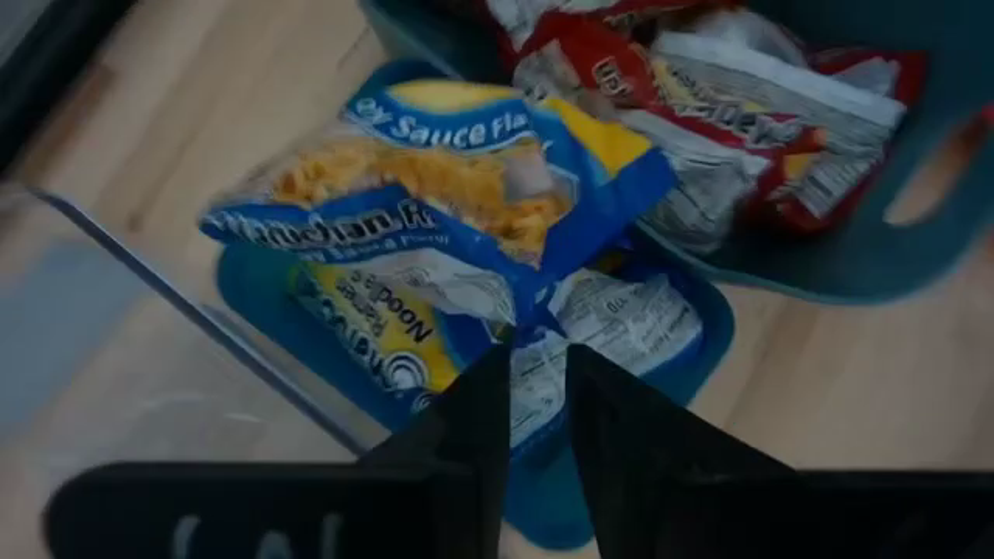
Check whether the yellow-and-blue packet near (452,187) sits less than 30 mm away from the jaw tips. Answer yes or no. -> no
